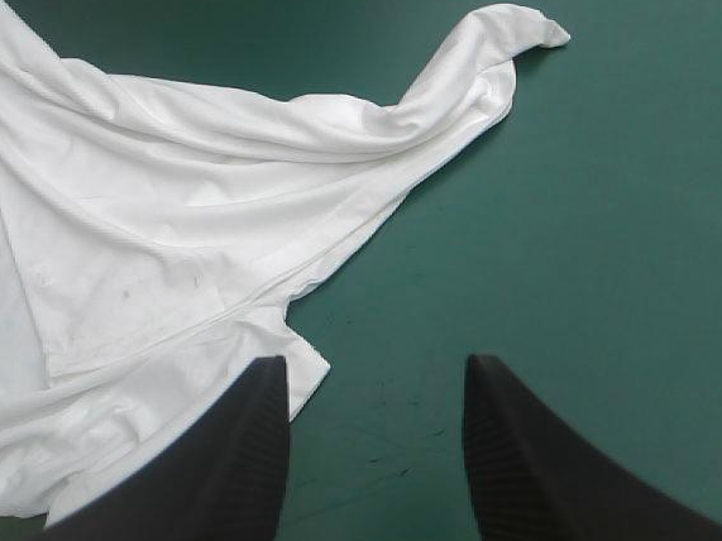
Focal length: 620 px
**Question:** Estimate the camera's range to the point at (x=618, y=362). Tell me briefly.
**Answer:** Roughly 40.1 centimeters.

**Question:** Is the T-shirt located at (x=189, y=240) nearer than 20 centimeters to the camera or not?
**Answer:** Nope

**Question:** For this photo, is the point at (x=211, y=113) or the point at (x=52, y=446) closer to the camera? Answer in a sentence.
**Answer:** The point at (x=52, y=446) sits closer.

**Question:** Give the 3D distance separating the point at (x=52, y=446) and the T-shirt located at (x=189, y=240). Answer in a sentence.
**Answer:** The distance is about 15.9 centimeters.

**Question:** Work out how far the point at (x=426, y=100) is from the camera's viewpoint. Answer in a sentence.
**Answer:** It's 46.7 centimeters away.

